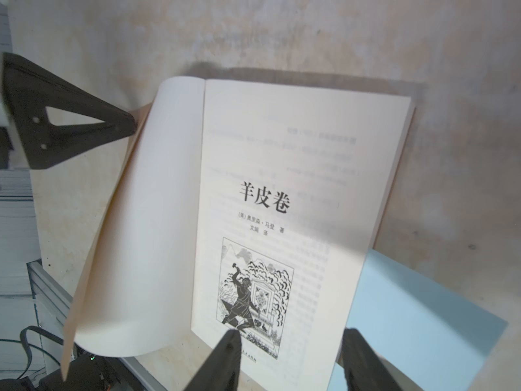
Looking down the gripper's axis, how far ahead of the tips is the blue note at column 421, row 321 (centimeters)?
about 1.9 centimeters
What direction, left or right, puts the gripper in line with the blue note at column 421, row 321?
right
